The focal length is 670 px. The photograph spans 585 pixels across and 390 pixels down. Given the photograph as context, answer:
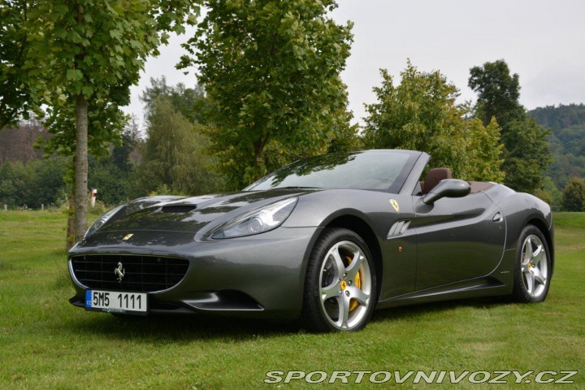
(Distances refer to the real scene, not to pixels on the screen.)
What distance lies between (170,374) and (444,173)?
10.8 ft

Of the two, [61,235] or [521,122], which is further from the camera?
[521,122]

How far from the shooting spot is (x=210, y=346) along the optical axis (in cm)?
395

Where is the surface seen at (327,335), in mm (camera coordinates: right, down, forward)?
(219, 874, 4148)

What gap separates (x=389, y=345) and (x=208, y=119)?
9.45 meters

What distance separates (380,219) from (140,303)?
177 cm

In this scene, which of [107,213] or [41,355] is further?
[107,213]

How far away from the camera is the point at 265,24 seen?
1166cm

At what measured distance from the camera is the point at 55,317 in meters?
5.20

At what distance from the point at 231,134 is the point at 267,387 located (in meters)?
9.44

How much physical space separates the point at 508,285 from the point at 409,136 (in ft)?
81.0

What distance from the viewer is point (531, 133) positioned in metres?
57.7

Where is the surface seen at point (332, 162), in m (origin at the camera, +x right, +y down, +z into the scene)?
(0.35, -0.28, 5.79)

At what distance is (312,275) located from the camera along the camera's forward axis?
4.23 m

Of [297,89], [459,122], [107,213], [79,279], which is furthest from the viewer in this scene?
[459,122]

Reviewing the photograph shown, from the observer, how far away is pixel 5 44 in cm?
1074

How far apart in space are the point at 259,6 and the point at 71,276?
8.47 metres

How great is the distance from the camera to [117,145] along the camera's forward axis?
1135cm

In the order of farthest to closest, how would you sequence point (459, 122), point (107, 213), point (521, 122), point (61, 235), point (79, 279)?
1. point (521, 122)
2. point (459, 122)
3. point (61, 235)
4. point (107, 213)
5. point (79, 279)

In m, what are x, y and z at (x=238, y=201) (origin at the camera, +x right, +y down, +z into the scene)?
(-0.37, 0.05, 4.62)

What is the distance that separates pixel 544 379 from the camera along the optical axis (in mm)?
3314

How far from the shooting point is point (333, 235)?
14.5 feet
